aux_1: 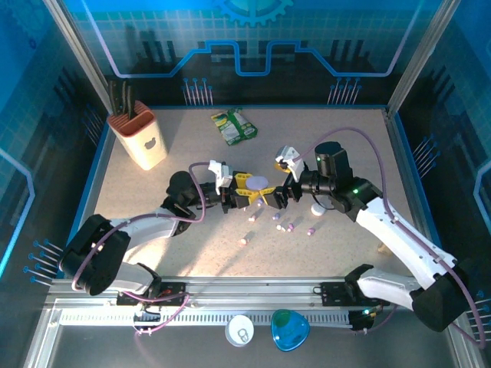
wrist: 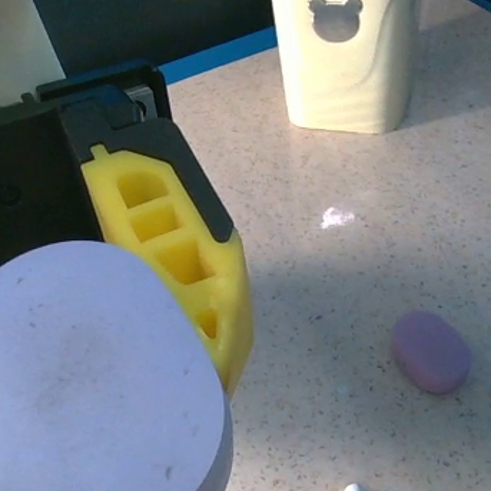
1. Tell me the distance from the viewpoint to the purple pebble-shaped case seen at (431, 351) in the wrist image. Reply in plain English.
The depth is 37.3cm.
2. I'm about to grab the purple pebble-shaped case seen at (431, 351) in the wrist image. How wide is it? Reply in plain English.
6.0cm wide.
